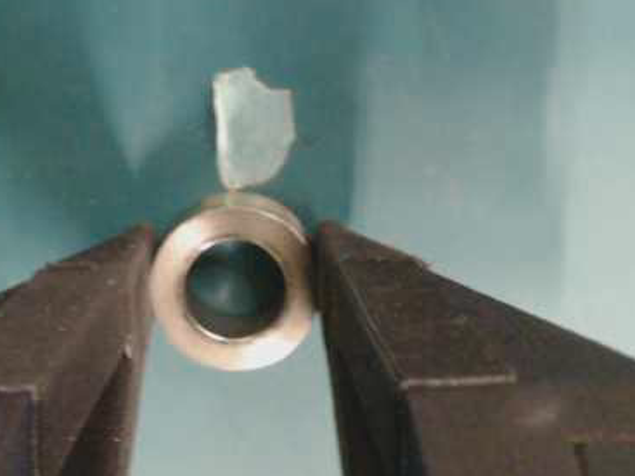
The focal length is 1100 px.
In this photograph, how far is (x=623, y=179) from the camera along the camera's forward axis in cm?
16.1

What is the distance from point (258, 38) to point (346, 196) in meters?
0.03

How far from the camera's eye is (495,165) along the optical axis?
0.522 ft

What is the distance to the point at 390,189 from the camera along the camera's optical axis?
159 mm

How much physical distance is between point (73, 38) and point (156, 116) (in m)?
0.02

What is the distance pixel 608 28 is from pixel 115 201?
0.07 metres

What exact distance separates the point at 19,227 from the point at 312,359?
47 mm

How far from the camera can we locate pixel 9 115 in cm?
15.3

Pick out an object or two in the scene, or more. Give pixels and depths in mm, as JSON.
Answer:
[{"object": "washer", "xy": [236, 281], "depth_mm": 174}]

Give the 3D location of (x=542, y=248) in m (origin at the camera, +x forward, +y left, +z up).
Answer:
(0.163, -0.033, -0.001)

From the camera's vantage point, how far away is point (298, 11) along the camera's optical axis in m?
0.15

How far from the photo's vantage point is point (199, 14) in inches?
5.92

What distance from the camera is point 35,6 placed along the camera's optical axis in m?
0.15

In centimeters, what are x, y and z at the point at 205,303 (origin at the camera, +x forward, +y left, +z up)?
(17.5, 1.8, -1.0)

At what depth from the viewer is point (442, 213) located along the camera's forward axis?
16.1 centimetres
